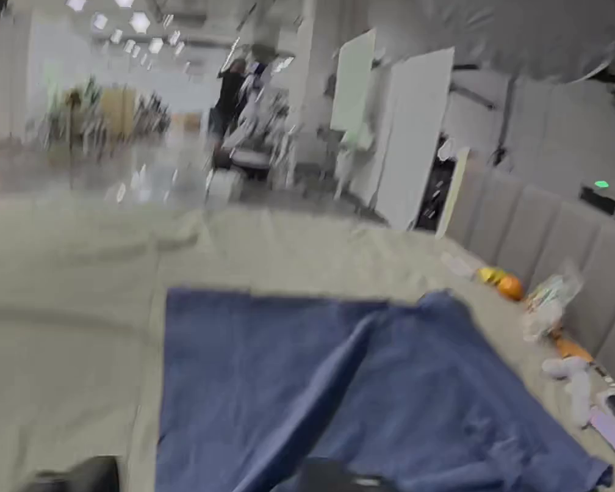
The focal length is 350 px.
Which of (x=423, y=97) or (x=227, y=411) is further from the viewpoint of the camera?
(x=423, y=97)

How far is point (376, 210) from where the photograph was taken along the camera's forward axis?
3.92 metres

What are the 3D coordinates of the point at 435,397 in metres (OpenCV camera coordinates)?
(0.197, 0.206, 0.462)

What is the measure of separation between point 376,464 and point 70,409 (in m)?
0.33

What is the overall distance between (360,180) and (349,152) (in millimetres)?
454

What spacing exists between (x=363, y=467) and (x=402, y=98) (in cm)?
378.1

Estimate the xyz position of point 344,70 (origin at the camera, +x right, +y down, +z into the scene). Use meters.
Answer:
(0.620, -2.409, 4.524)

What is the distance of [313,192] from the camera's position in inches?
174.33

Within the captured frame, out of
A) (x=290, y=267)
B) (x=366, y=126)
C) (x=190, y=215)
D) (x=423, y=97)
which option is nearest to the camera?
(x=290, y=267)

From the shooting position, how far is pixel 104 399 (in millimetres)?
291

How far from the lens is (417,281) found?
0.89 metres

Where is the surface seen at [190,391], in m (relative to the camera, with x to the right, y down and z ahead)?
(-0.126, 0.160, 0.343)

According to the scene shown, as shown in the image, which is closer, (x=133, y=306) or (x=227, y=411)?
(x=227, y=411)

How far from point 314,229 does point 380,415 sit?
0.73 metres

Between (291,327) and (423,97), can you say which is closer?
(291,327)

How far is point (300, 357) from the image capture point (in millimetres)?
454

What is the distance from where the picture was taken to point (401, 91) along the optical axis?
351.7cm

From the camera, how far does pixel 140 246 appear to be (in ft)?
2.19

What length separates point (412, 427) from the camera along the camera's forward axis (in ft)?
1.29

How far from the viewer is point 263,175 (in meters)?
4.24

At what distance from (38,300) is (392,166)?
3.63m

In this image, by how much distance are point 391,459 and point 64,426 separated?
34.8 cm

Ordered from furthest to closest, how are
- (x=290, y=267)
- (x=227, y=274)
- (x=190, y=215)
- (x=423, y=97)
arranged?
(x=423, y=97), (x=190, y=215), (x=290, y=267), (x=227, y=274)
